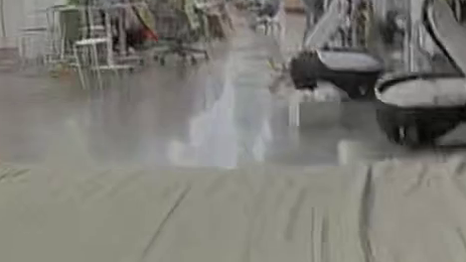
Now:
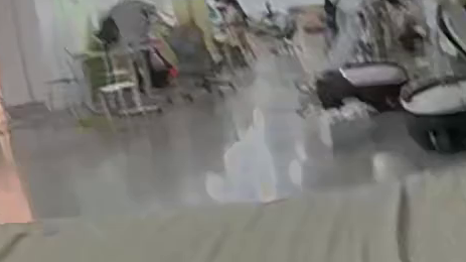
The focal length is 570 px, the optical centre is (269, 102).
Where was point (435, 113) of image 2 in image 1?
[406, 106]
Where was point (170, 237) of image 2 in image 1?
[128, 194]
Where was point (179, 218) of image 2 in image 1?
[140, 176]
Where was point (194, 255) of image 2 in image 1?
[151, 214]
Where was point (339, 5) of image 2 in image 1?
out of view
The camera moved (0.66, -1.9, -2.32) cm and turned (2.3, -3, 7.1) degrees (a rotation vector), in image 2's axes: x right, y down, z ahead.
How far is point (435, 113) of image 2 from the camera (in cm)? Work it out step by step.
In image 1: (406, 106)
Lens distortion: small
Without the rotation = (406, 106) rotated by (-2.3, 3, -7.1) degrees = (439, 110)
Shift in x = 439 - 435 = 4 px, too small to triangulate
Depth: about 293.9 cm
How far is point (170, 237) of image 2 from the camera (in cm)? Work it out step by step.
In image 1: (128, 194)
Lens distortion: small
Without the rotation = (128, 194) rotated by (-2.3, 3, -7.1) degrees = (172, 231)
Shift in y = 231 - 237 = -6 px, too small to triangulate
Depth: about 111.0 cm
